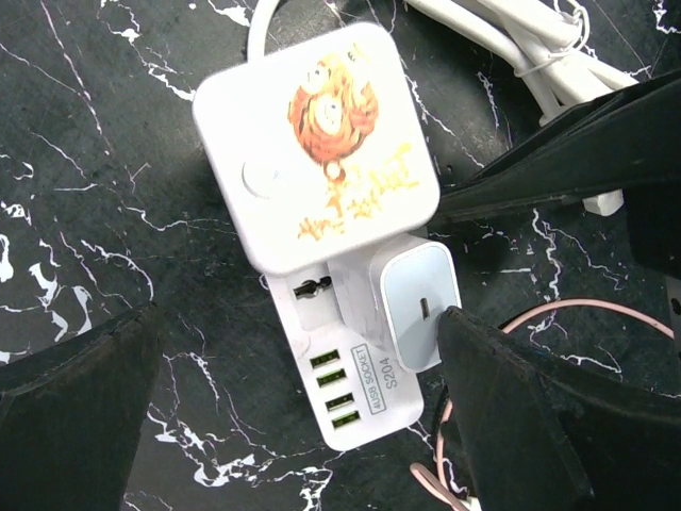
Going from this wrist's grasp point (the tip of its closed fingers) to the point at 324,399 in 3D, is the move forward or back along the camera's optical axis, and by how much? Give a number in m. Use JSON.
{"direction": "forward", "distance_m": 0.052}

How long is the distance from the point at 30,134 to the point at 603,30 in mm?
268

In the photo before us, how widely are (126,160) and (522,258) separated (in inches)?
7.80

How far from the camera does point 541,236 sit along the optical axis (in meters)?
0.24

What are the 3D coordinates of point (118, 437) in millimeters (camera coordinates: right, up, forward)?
(-56, -46, 111)

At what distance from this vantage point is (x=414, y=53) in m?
0.21

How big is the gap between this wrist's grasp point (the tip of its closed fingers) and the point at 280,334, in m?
0.08

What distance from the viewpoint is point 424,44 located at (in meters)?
0.21

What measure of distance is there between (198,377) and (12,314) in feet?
0.28

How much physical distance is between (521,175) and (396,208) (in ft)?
0.12

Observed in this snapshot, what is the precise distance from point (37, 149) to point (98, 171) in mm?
25

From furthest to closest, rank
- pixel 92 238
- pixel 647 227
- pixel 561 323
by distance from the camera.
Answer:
pixel 561 323 > pixel 92 238 > pixel 647 227

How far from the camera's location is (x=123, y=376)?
0.11m

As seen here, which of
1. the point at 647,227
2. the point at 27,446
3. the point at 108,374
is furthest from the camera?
the point at 647,227

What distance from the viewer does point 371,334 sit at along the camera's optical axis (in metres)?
0.17

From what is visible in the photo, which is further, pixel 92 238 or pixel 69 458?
pixel 92 238

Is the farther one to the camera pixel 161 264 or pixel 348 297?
pixel 161 264

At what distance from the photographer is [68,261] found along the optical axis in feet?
0.63

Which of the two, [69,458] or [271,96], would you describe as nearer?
[69,458]

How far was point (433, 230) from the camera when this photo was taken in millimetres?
231

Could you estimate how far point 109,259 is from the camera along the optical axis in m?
0.20

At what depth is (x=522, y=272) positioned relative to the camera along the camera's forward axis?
246 millimetres

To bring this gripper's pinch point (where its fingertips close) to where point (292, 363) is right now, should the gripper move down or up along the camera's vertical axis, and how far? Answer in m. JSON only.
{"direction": "down", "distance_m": 0.034}

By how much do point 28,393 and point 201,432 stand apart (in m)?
0.16

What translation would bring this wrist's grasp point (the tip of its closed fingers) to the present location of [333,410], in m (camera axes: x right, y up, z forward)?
(0.010, -0.049, 0.053)

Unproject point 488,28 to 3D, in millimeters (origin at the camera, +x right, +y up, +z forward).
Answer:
(60, 92, 190)

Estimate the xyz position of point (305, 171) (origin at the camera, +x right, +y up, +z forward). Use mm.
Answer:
(-9, 22, 120)
